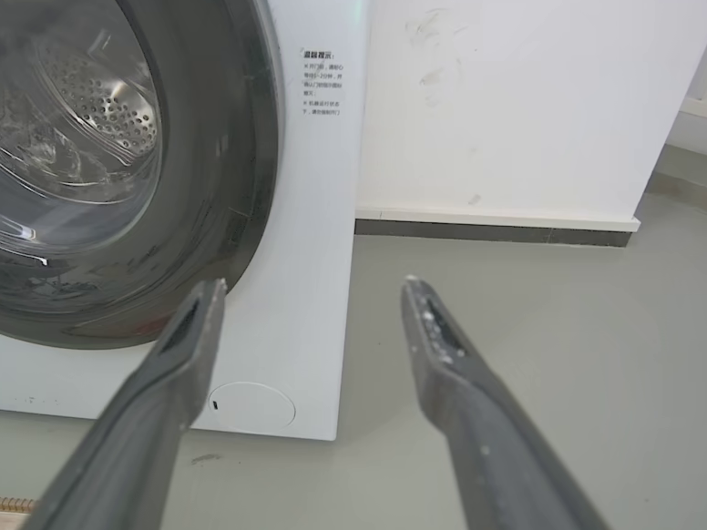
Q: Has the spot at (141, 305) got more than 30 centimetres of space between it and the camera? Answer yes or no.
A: yes
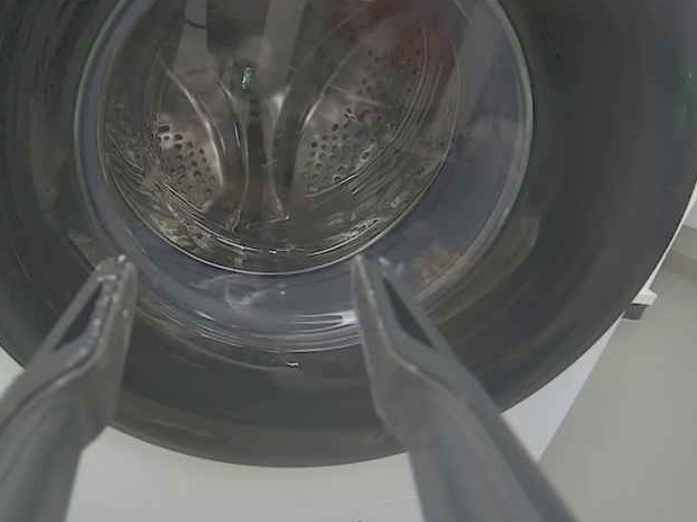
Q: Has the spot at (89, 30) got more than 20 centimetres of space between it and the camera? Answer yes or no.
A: yes
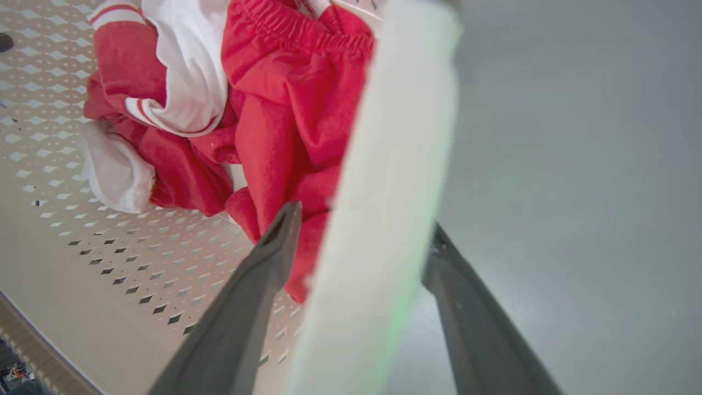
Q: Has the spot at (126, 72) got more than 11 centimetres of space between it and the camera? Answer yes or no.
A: yes
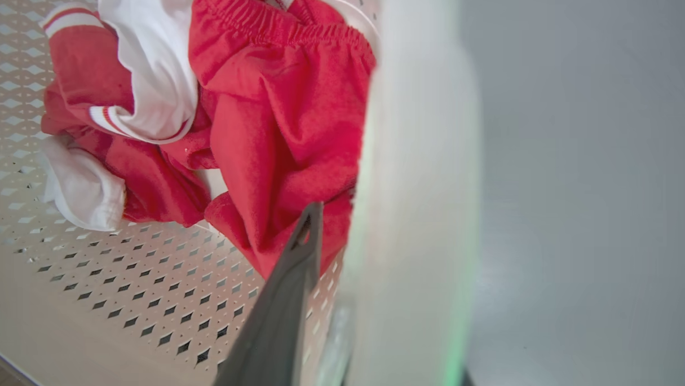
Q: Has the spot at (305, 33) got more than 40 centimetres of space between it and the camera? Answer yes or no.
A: no
